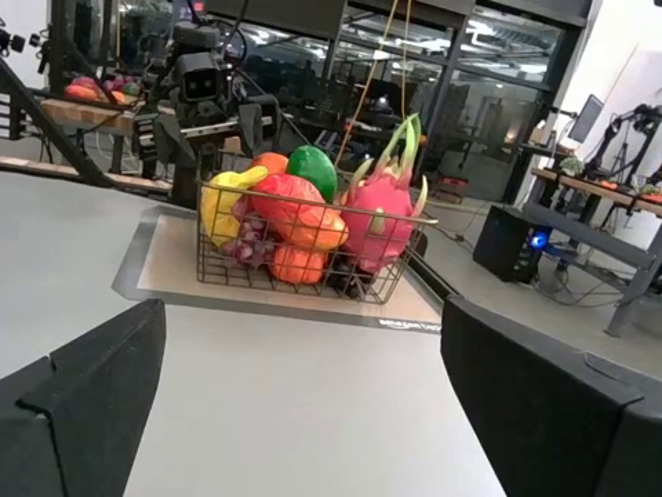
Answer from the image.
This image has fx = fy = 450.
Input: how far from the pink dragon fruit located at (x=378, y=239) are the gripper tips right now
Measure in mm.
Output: The straight-line distance between the gripper tips and the pink dragon fruit located at (x=378, y=239) is 406mm.
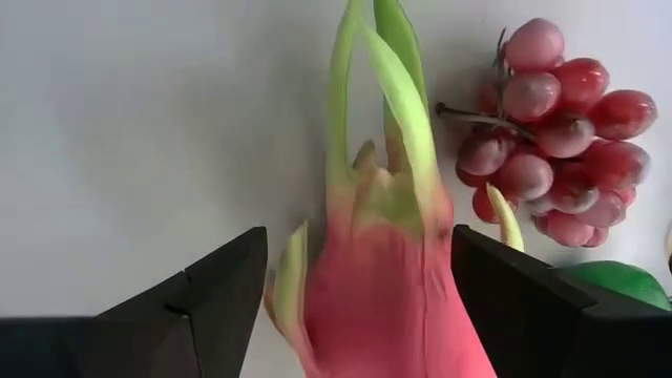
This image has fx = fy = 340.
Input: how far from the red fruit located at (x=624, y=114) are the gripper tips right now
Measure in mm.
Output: The straight-line distance between the gripper tips and the red fruit located at (x=624, y=114) is 102mm.
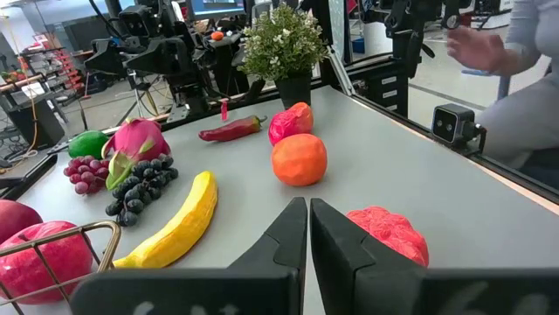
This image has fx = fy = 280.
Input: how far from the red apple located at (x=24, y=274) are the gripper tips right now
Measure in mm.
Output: The straight-line distance between the gripper tips and the red apple located at (x=24, y=274) is 310mm.
